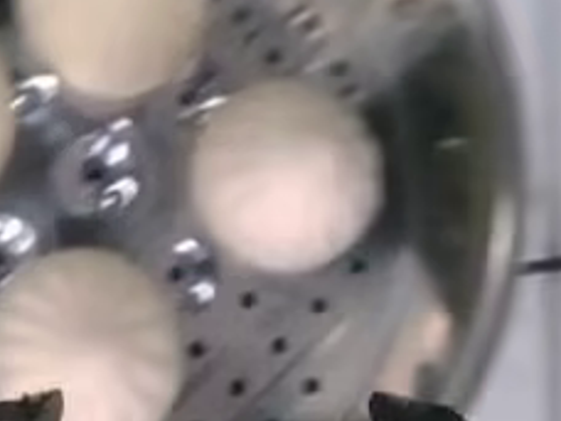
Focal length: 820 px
depth of pixel (198, 151)
Answer in cm. Return JSON.
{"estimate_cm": 33.4}
How far back from the lens is pixel (195, 20) in cm? Return JSON.
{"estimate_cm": 30.7}
Camera-to-pixel (210, 50) range in cm? Return JSON.
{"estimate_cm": 35.0}
Is distance camera to pixel (276, 48) smaller than 70 cm? Return JSON.
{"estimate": true}
Guess how far pixel (151, 308) is from the lens. Answer in cm. Return JSON.
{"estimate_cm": 29.3}
Estimate how far from the lens pixel (35, 109) is. Answer in cm. Return JSON.
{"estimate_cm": 31.6}
Please tell me the depth of pixel (510, 190) as seen from the camera. Answer in cm. Return JSON.
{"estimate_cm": 30.0}
